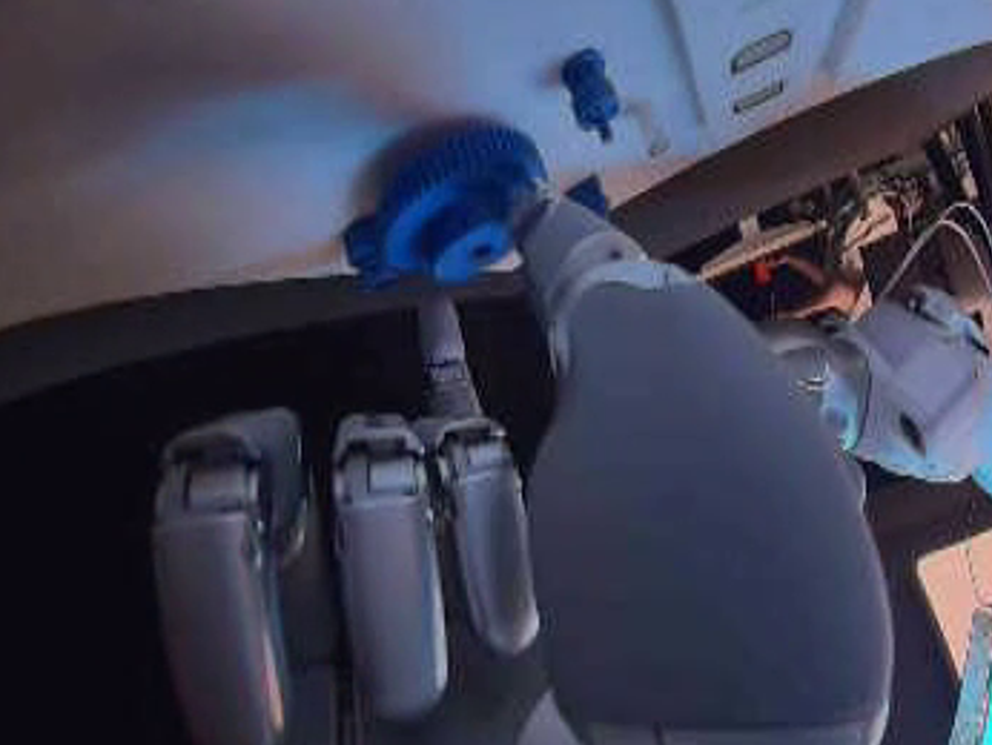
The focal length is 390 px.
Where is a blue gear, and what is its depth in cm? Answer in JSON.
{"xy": [465, 199], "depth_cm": 12.2}
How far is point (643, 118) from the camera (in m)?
0.14
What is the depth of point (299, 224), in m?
0.11
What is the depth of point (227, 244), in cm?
9.7
